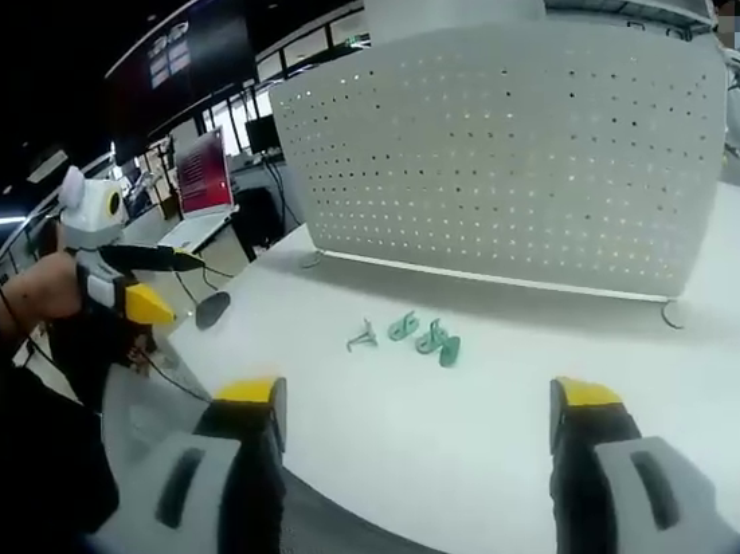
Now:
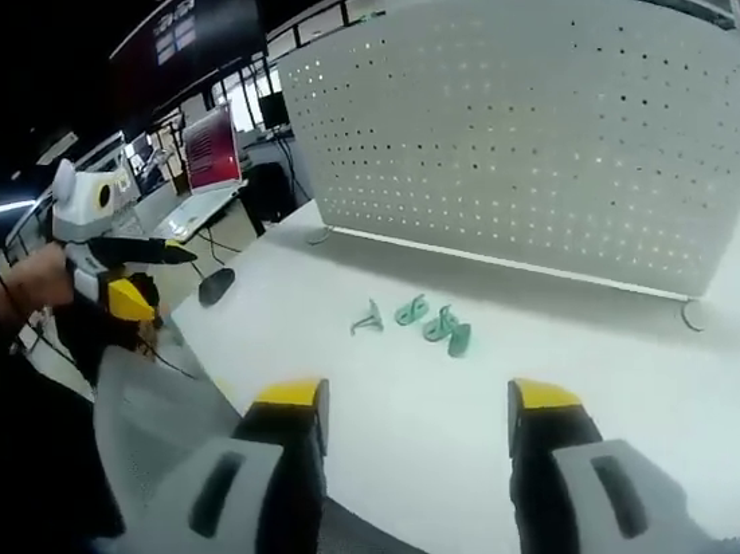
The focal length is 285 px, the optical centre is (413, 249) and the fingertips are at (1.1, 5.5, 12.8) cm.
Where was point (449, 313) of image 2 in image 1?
[439, 327]
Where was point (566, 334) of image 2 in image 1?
[550, 341]
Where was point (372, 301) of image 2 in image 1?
[366, 319]
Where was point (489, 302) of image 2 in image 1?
[477, 315]
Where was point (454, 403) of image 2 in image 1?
[448, 410]
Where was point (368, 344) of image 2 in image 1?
[363, 359]
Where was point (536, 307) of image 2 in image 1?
[522, 318]
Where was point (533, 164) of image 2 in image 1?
[512, 185]
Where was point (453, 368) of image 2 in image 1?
[444, 378]
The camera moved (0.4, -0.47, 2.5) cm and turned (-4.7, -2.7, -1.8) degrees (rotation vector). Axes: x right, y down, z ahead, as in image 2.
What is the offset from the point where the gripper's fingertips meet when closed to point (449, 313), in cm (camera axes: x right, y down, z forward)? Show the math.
Same point in image 1: (439, 327)
Lens distortion: small
Corrected for the turn = (439, 327) rotated by (4.7, 2.7, 1.8) degrees = (450, 304)
Disparity in y = 304 - 313 = -9 px, too small to triangulate
Estimated depth ≈ 35.5 cm
Right of the camera ≈ 4.5 cm
Down from the camera ≈ 8.2 cm
Offset = (right, down, depth) - fingertips = (4.5, 8.2, 35.5) - (1.1, 5.5, 12.8) = (3.4, 2.7, 22.7) cm
Between the fingers? no
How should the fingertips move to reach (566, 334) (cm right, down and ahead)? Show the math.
Same point in image 1: (550, 341)
Lens distortion: too large to triangulate
Estimated depth ≈ 29.5 cm
Right of the camera ≈ 18.2 cm
Down from the camera ≈ 10.3 cm
Offset = (right, down, depth) - fingertips = (18.2, 10.3, 29.5) - (1.1, 5.5, 12.8) = (17.1, 4.8, 16.7) cm
Between the fingers? no
